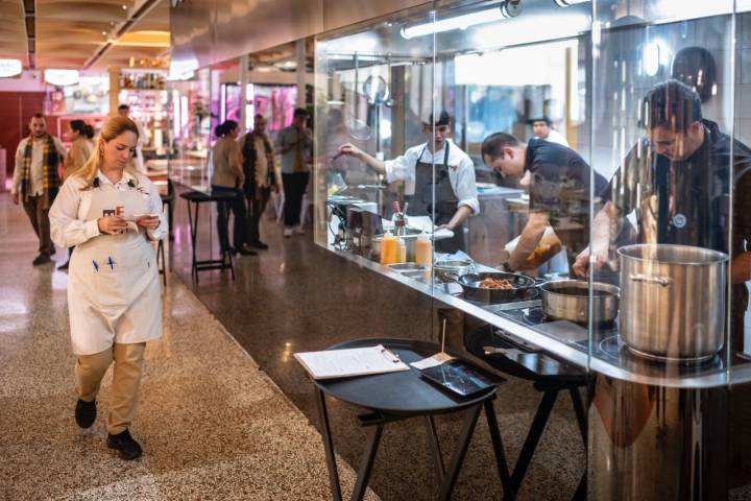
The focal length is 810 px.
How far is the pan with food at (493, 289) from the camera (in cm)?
293.2
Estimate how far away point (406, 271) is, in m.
3.465
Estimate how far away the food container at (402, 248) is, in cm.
352.3
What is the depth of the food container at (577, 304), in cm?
246.1
